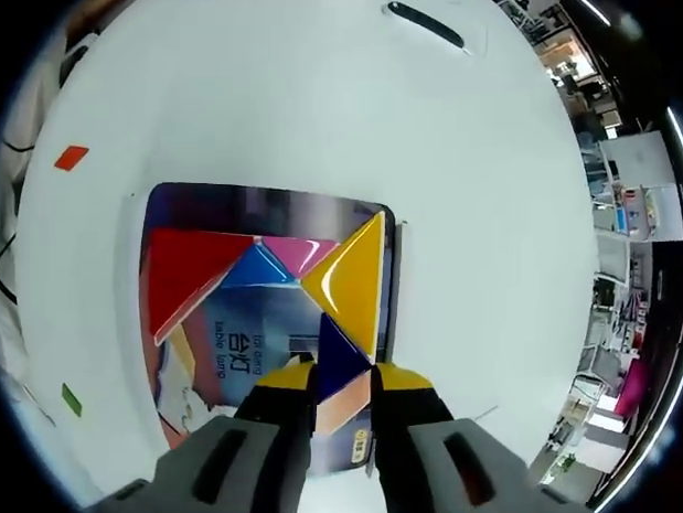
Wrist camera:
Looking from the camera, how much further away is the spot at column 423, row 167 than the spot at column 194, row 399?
About 6.9 cm.
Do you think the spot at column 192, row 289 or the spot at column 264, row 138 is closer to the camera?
The spot at column 192, row 289.
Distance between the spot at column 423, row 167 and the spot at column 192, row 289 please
About 18.2 cm.
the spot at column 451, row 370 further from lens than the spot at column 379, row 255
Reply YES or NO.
YES.
